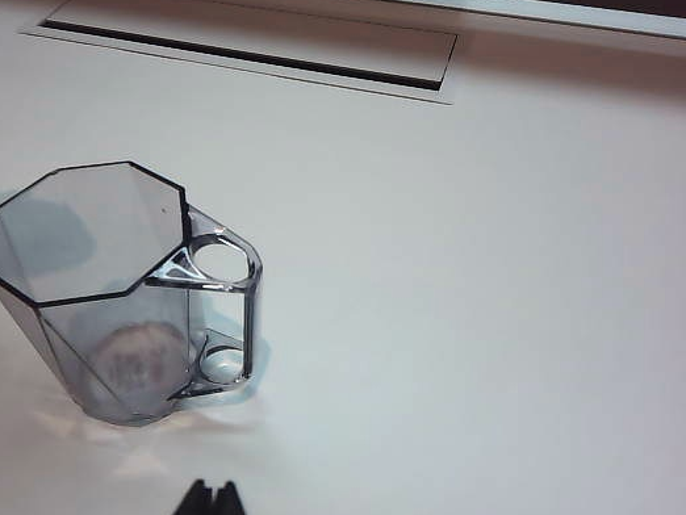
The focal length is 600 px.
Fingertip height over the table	16.4 cm
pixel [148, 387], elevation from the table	2.9 cm
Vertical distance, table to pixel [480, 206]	0.0 cm
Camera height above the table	26.0 cm
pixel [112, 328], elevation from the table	8.1 cm
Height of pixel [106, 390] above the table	3.4 cm
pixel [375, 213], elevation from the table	0.0 cm
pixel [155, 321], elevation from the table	7.4 cm
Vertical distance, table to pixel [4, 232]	9.8 cm
